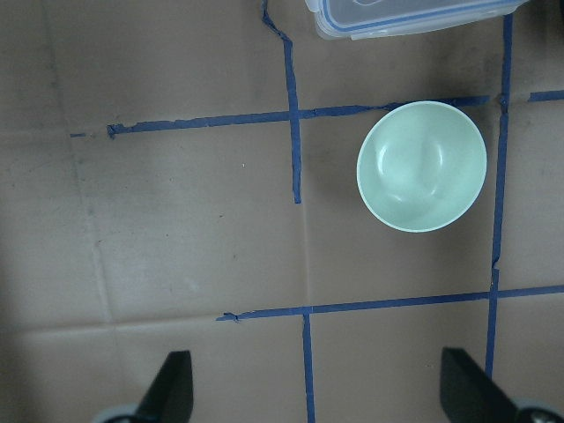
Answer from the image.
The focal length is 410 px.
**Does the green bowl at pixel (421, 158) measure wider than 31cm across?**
no

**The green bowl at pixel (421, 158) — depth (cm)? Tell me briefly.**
The camera sees the green bowl at pixel (421, 158) at a depth of 46.2cm.

